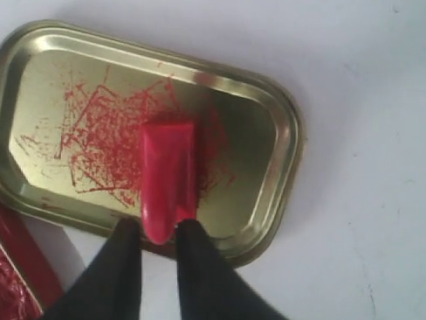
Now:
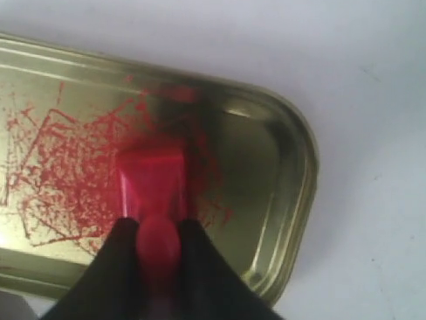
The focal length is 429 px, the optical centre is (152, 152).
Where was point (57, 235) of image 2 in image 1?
[96, 185]
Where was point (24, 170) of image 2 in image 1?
[75, 132]
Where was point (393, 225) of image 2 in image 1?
[367, 195]
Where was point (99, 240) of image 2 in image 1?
[129, 191]
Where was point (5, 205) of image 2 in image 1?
[59, 158]
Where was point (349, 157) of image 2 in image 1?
[333, 137]
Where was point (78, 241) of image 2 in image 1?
[112, 191]
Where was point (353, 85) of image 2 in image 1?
[339, 78]
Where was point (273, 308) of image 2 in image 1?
[265, 257]
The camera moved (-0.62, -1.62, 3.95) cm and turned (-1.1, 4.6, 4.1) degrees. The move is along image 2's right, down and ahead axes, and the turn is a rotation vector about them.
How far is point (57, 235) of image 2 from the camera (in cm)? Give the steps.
Same point in image 1: (96, 185)
Lens distortion: small
Without the rotation = (96, 185) rotated by (1.1, -4.6, -4.1) degrees = (63, 182)
Shift in y = 182 − 235 = -53 px
Pixels from centre = 182 − 152 = 30 px
Depth = (focal length × move down − pixels from centre × move ahead) / shift = (429 × (-1.62) − 30 × 3.95) / (-53) = (-694.98 − 118.5) / (-53) = -813.48 / (-53) = 15.3 cm
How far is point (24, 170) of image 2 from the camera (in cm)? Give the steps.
Same point in image 1: (75, 132)
Lens distortion: small
Without the rotation = (75, 132) rotated by (1.1, -4.6, -4.1) degrees = (37, 130)
Shift in y = 130 − 170 = -40 px
Pixels from centre = 130 − 152 = -22 px
Depth = (focal length × move down − pixels from centre × move ahead) / shift = (429 × (-1.62) − (-22) × 3.95) / (-40) = (-694.98 − (-86.9)) / (-40) = -608.08 / (-40) = 15.2 cm
